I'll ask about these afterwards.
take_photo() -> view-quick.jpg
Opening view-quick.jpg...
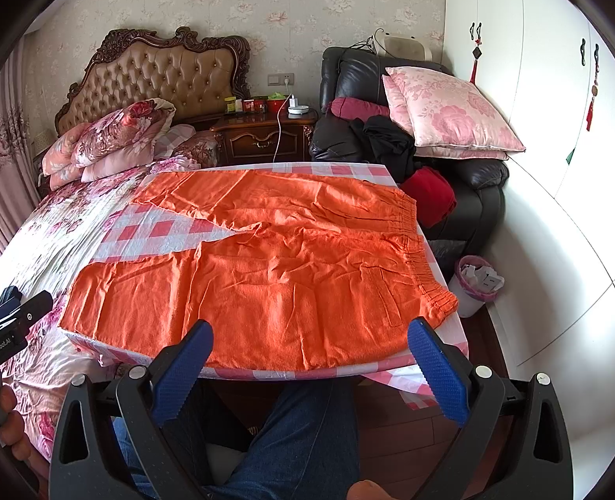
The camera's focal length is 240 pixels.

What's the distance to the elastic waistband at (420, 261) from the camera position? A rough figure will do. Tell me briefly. That's 42 cm.
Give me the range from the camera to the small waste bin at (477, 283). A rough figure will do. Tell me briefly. Somewhere near 84 cm.
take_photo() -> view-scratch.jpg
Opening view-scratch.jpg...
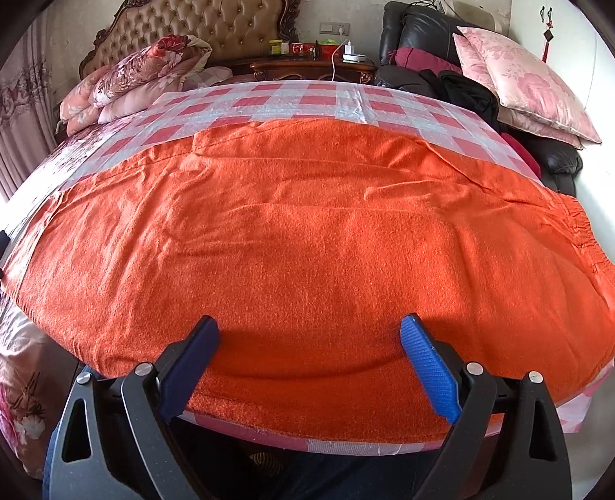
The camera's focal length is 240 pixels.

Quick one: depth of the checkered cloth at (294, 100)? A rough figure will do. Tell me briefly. 35 cm, roughly.
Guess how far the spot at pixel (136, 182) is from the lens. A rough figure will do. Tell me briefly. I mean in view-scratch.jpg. Depth: 20 cm.
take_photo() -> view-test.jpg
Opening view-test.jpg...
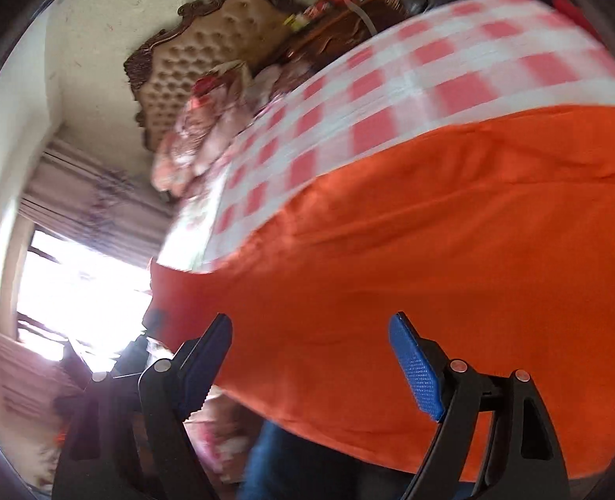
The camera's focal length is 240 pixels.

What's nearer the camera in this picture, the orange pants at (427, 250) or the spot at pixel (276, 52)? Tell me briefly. The nearer one is the orange pants at (427, 250).
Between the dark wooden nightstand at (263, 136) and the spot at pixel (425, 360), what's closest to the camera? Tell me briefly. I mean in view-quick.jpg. The spot at pixel (425, 360) is closer to the camera.
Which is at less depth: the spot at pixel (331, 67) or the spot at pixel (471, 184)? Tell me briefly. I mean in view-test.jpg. That's the spot at pixel (471, 184).
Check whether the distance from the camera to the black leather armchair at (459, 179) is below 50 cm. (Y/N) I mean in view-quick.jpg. N.
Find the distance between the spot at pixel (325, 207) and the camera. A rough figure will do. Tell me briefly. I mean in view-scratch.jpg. Looks like 16 cm.
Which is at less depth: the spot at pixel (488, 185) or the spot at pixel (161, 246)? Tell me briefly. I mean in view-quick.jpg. The spot at pixel (161, 246) is in front.
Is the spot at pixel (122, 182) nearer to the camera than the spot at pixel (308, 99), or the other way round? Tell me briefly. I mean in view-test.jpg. Closer: the spot at pixel (308, 99)
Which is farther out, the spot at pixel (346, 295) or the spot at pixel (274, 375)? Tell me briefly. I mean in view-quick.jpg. The spot at pixel (346, 295), it's more distant.
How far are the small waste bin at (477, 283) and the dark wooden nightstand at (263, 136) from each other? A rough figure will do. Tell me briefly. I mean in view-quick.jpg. I get 128 cm.
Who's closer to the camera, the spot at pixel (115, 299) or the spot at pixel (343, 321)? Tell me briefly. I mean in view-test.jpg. Going with the spot at pixel (343, 321).
